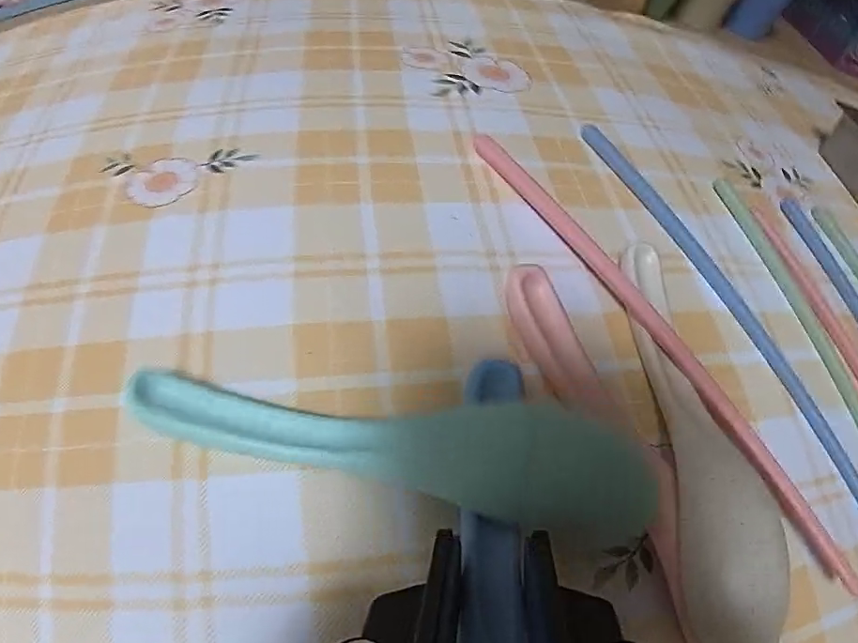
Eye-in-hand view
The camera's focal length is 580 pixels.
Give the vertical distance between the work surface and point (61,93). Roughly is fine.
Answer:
About 0 in.
